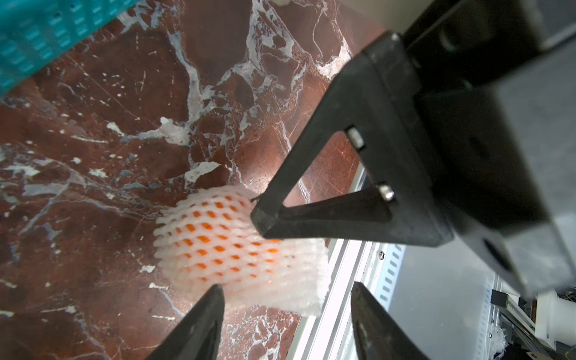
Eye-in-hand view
- offset fingertips→the blue basket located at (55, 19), gripper frame, all three axes
In millimetres, please. Just the number. Count left and up and forward as positive.
= (+102, +107, +47)
